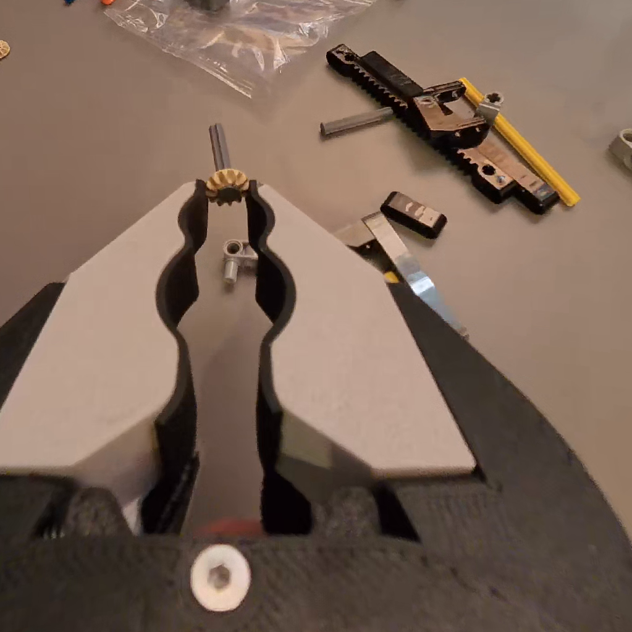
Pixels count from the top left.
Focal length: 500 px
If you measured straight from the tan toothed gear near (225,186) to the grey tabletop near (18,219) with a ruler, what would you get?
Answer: 11.7 centimeters
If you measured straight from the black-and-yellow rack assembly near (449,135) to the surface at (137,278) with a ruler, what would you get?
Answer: 15.4 centimeters
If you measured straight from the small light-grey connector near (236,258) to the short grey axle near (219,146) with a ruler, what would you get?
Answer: 5.4 centimeters
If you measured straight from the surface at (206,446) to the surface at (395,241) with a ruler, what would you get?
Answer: 9.7 centimeters
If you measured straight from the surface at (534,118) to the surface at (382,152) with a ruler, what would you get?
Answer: 6.5 centimeters
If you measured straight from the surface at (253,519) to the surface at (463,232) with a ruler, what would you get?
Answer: 12.4 centimeters
